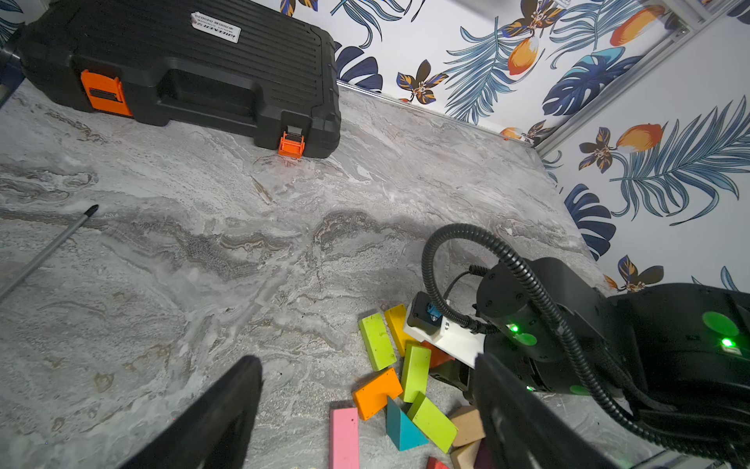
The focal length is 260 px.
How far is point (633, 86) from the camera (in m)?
0.692
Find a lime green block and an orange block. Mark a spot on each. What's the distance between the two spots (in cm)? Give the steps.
Lime green block: pixel (431, 421), depth ≈ 31.9 cm
Orange block: pixel (371, 396), depth ≈ 30.9 cm
Gap in the image plane ≈ 8.1 cm
Depth gap = 31.9 - 30.9 = 1.0 cm
Straight-line distance = √(gap in the image plane² + depth gap²) = √(8.1² + 1.0²) = 8.2 cm
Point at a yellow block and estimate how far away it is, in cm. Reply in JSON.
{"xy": [397, 313], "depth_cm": 37.4}
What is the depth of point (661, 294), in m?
0.184
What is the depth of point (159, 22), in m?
0.361
